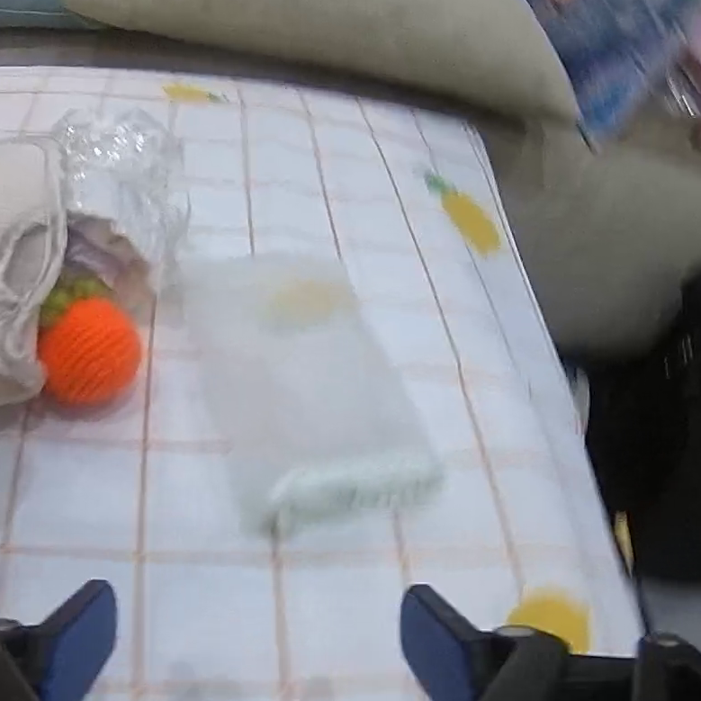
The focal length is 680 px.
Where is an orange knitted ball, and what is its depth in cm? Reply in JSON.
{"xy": [88, 355], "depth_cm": 24.3}
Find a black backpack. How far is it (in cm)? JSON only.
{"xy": [693, 433], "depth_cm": 59.5}
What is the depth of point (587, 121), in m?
0.589
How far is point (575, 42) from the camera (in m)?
0.573
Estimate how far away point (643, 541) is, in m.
0.686
